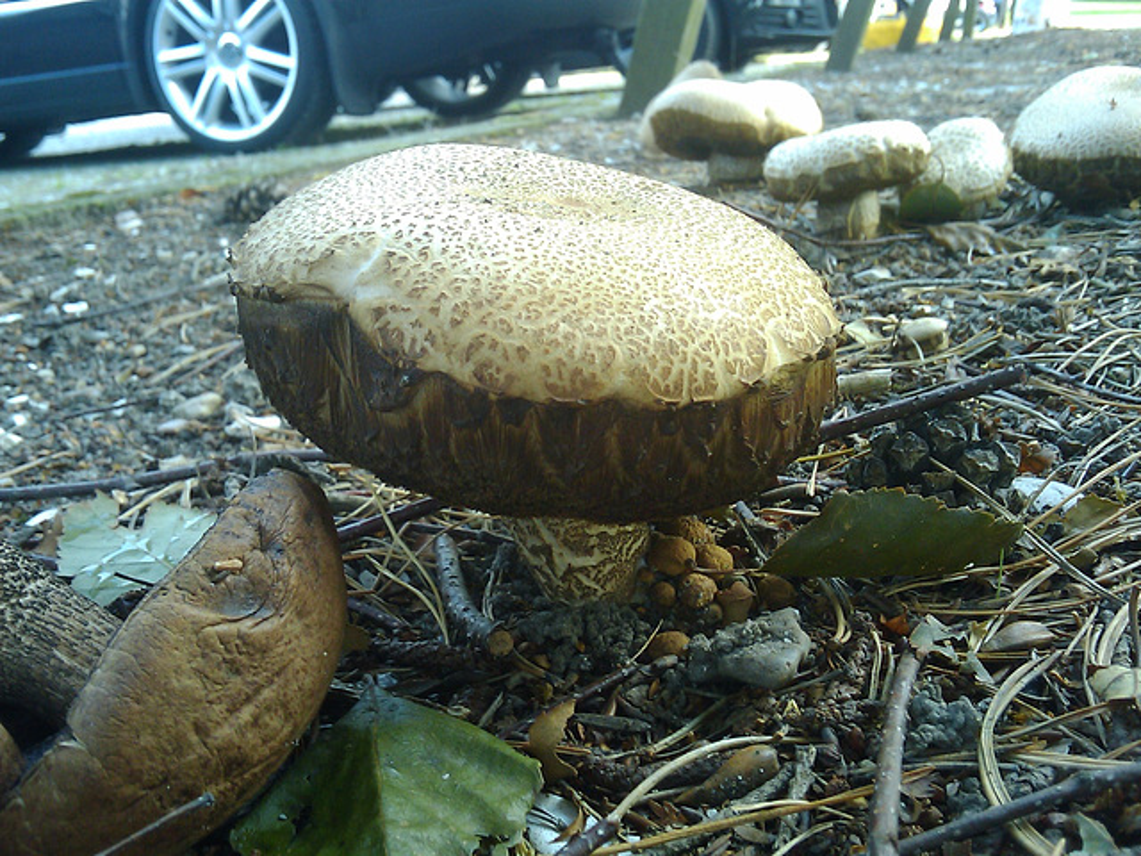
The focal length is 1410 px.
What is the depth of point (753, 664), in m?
0.330
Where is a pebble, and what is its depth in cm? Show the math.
Pixel: (753, 651)
Edge pixels: (690, 664), (810, 641)
Apparent span = √((810 − 690)² + (664 − 641)²) = 122 px
Actual span ≈ 2.9 cm
Depth = focal length × actual span ÷ apparent span = 1410 × 2.9 ÷ 122 = 33.5 cm
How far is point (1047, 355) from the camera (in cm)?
47.1
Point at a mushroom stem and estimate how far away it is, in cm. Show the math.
Pixel: (582, 555)
Edge pixels: (516, 543), (637, 564)
Apparent span = √((637 − 516)² + (564 − 543)²) = 123 px
Actual span ≈ 3.1 cm
Depth = focal length × actual span ÷ apparent span = 1410 × 3.1 ÷ 123 = 35.5 cm
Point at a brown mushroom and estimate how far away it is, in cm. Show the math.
Pixel: (537, 343)
Edge pixels: (238, 273), (826, 402)
Apparent span = √((826 − 238)² + (402 − 273)²) = 602 px
Actual span ≈ 13.2 cm
Depth = focal length × actual span ÷ apparent span = 1410 × 13.2 ÷ 602 = 30.9 cm
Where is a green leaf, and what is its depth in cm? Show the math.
Pixel: (892, 537)
Edge pixels: (774, 551), (1020, 530)
Apparent span = √((1020 − 774)² + (551 − 530)²) = 247 px
Actual span ≈ 6.0 cm
Depth = focal length × actual span ÷ apparent span = 1410 × 6.0 ÷ 247 = 34.3 cm
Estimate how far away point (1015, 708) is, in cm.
32.9
